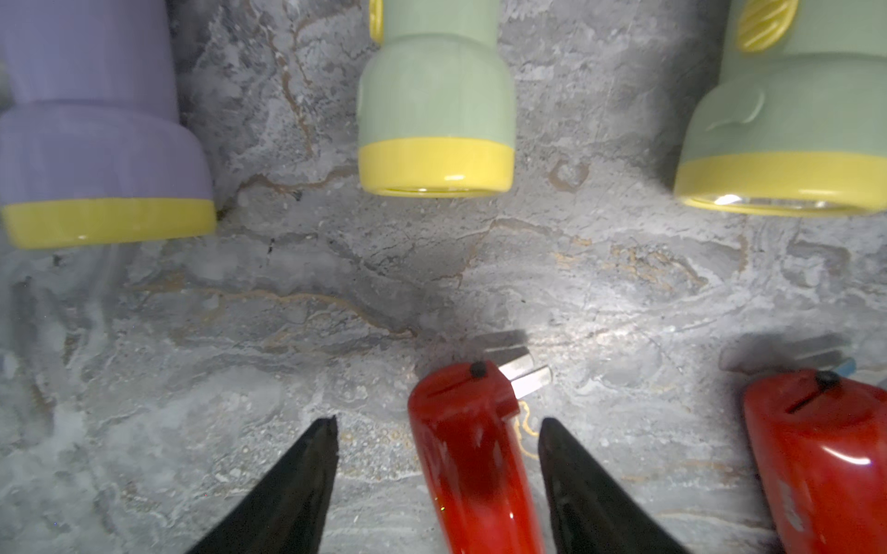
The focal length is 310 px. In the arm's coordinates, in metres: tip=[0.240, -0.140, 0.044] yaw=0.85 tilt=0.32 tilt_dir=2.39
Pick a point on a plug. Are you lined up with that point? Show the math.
Plug: pixel (520, 371)
Spot straight below the gripper: (437, 426)
Error right in the image ≈ 0.035 m
Error up in the image ≈ 0.001 m
Image right, in the arm's axes = (cos(yaw), sin(yaw)) = (cos(0.85), sin(0.85)) = (0.660, 0.751)
Image up, in the arm's axes = (-sin(yaw), cos(yaw)) = (-0.751, 0.660)
Move = error right × image right + error up × image up = 0.035 × (0.660, 0.751) + 0.001 × (-0.751, 0.660) = (0.022, 0.027) m
New position = tip + move = (0.240, -0.140) + (0.022, 0.027) = (0.262, -0.113) m
Distance to move = √(0.022² + 0.027²) = 0.035 m
Lined up (within 0.02 m)? 0.035 ≥ 0.02, so no
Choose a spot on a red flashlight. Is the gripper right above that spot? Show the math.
Red flashlight: pixel (473, 456)
Spot straight below the gripper: (437, 426)
Error right in the image ≈ 0.012 m
Error up in the image ≈ -0.007 m
Image right, in the arm's axes = (cos(yaw), sin(yaw)) = (cos(0.85), sin(0.85)) = (0.660, 0.751)
Image up, in the arm's axes = (-sin(yaw), cos(yaw)) = (-0.751, 0.660)
Move = error right × image right + error up × image up = 0.012 × (0.660, 0.751) + (-0.007) × (-0.751, 0.660) = (0.013, 0.004) m
New position = tip + move = (0.240, -0.140) + (0.013, 0.004) = (0.253, -0.136) m
Distance to move = √(0.013² + 0.004²) = 0.014 m
Lined up (within 0.02 m)? 0.014 < 0.02, so yes
